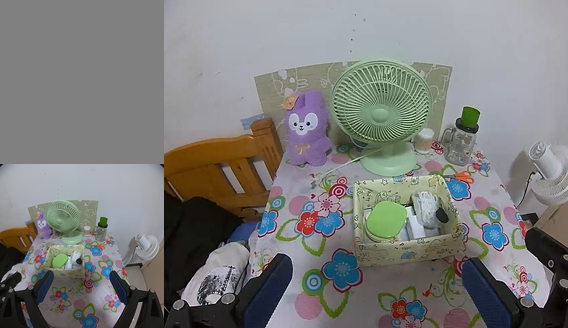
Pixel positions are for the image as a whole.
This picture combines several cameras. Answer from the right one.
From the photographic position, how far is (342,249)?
1.328 feet

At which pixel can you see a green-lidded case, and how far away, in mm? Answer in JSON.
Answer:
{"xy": [386, 220], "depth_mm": 403}

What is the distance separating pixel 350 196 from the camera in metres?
0.52

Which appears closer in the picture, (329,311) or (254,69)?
(329,311)

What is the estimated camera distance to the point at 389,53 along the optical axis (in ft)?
1.71

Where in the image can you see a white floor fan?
(555, 174)

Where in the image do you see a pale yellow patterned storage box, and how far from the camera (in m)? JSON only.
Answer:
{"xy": [407, 254], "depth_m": 0.334}

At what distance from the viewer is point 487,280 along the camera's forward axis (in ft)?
0.24

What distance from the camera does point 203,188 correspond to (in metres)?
0.71

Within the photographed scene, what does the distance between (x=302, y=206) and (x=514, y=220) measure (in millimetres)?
574

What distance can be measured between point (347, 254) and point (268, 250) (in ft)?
0.63

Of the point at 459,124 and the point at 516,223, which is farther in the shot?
the point at 459,124

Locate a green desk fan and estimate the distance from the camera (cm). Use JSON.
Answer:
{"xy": [382, 115], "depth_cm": 40.8}

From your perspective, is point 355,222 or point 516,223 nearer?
point 355,222

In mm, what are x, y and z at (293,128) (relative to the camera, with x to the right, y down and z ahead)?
(-206, -107, 560)

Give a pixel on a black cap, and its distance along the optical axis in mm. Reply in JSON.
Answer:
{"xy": [441, 215], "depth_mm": 378}

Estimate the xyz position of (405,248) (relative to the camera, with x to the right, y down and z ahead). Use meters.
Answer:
(0.066, 0.141, 0.318)

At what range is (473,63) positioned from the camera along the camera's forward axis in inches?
20.81

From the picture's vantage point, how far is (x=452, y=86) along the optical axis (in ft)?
1.92

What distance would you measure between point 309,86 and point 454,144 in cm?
46.1

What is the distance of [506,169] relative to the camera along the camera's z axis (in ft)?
2.73

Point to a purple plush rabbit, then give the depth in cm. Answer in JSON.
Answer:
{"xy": [307, 127], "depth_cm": 55.8}

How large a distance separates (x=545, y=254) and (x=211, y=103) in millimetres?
834
